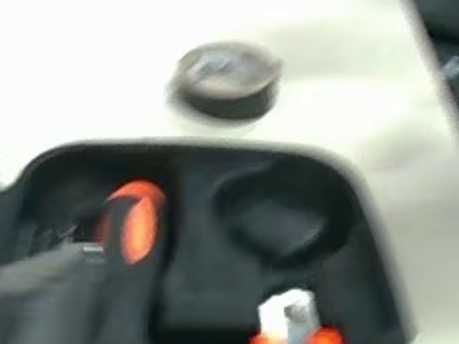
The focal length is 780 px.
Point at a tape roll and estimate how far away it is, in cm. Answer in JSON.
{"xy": [228, 78], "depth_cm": 39.7}
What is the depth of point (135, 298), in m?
0.267
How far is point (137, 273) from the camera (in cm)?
27.4
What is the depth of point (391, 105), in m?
0.414
